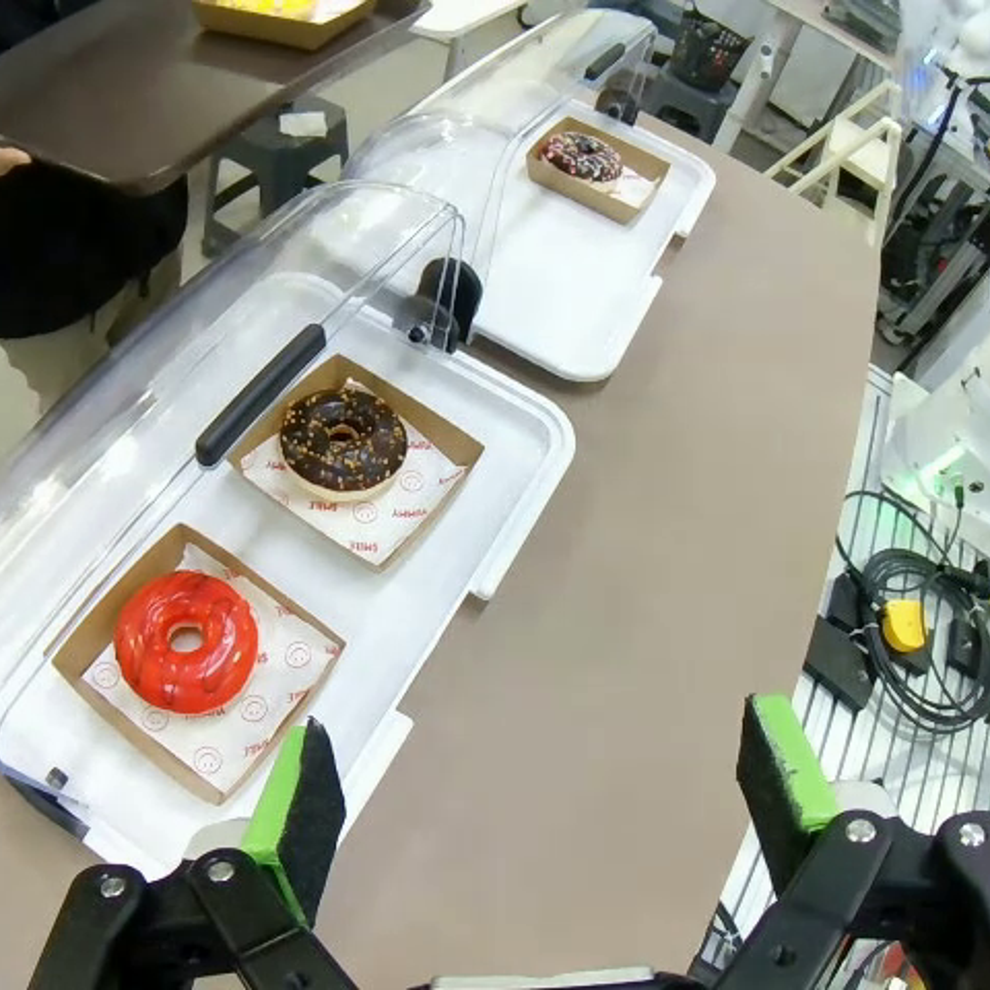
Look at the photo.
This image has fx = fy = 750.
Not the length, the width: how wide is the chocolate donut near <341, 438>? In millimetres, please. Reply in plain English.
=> The chocolate donut near <341, 438> has a width of 91 millimetres.
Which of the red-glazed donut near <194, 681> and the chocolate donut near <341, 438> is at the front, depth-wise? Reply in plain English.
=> Of the red-glazed donut near <194, 681> and the chocolate donut near <341, 438>, the lower depth value goes to the red-glazed donut.
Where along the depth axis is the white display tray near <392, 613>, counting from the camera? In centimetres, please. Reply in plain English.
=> The range from the camera to the white display tray near <392, 613> is 50.1 centimetres.
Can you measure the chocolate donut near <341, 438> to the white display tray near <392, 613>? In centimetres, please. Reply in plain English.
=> From the chocolate donut near <341, 438> to the white display tray near <392, 613> it is 13.0 centimetres.
